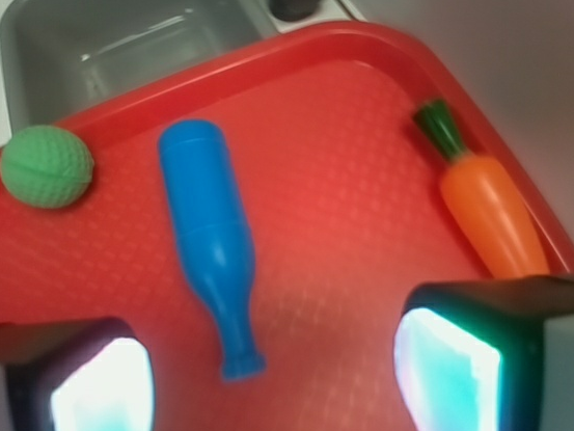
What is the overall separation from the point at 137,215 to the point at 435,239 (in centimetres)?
14.3

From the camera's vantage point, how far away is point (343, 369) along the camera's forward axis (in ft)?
0.463

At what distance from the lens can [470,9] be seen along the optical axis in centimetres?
15.7

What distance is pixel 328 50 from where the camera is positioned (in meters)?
0.189

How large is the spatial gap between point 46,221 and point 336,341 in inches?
6.00

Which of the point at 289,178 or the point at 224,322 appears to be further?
the point at 289,178

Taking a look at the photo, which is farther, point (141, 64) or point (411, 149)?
point (141, 64)

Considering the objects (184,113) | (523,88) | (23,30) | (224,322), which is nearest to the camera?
(224,322)

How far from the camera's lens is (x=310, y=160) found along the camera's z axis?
17.4 centimetres

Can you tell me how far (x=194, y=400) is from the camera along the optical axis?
13.7 centimetres

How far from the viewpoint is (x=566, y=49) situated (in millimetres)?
128

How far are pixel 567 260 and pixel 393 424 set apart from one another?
0.340 feet

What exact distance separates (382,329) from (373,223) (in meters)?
0.048

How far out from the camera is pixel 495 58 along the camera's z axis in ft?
0.512

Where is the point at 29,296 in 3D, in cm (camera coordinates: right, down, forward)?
(-12.2, 3.8, 15.1)

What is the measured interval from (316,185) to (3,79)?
218mm

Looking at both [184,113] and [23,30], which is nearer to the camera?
[184,113]

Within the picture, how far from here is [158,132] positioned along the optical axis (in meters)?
0.179

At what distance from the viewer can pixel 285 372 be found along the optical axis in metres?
0.141

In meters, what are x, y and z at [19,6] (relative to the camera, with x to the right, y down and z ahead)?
(-0.198, -0.155, 0.225)

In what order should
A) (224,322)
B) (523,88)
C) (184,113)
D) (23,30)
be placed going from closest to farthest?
(224,322), (523,88), (184,113), (23,30)

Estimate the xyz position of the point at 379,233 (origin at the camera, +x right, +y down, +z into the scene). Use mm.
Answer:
(43, 8, 161)
